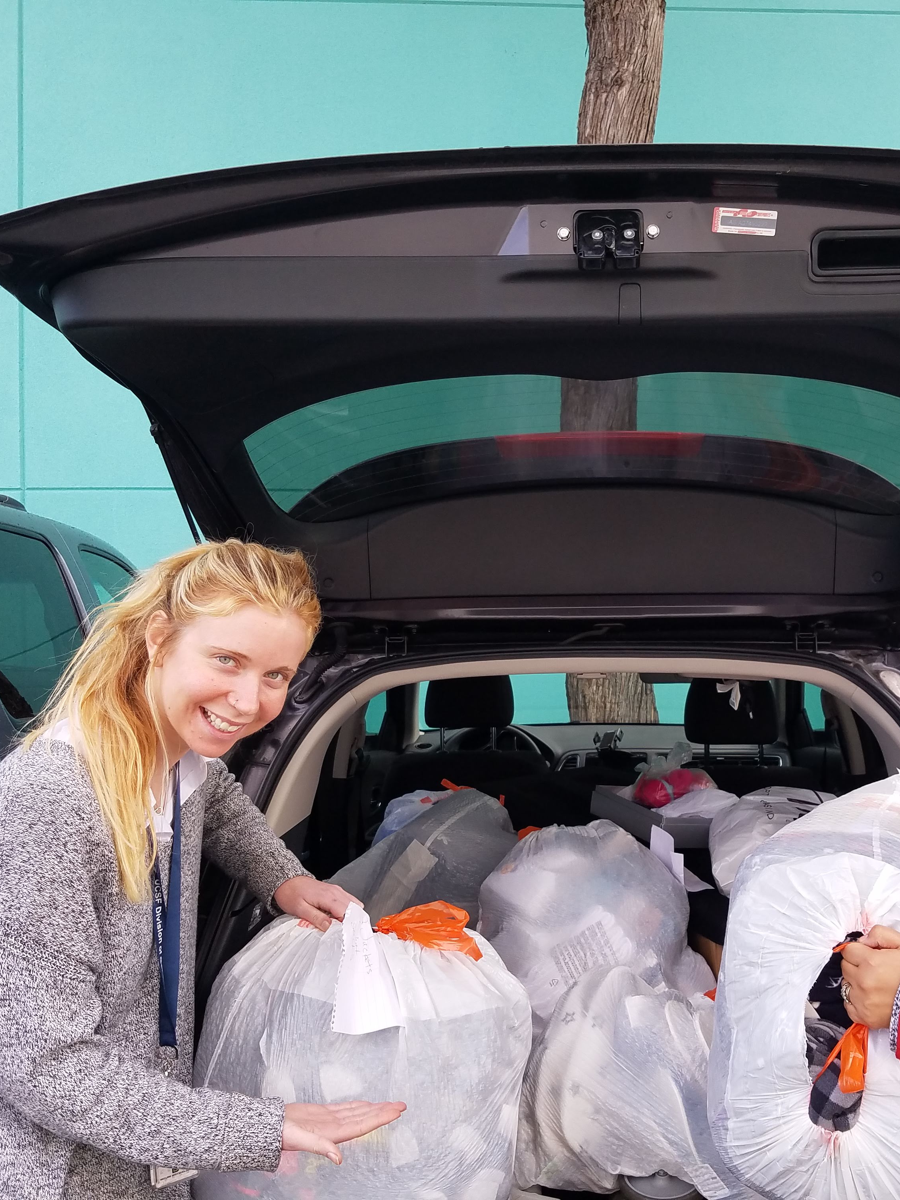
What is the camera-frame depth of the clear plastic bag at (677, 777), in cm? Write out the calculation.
Edges: (631, 794), (691, 754)
Actual span parallel to the image plane ≈ 15.6 cm
Apparent span = √((691 − 631)² + (794 − 754)²) = 72 px
Focal length ≈ 1200 px
Distance from the camera = focal length × actual span ÷ apparent span = 1200 × 15.6 ÷ 72 = 260.0 cm
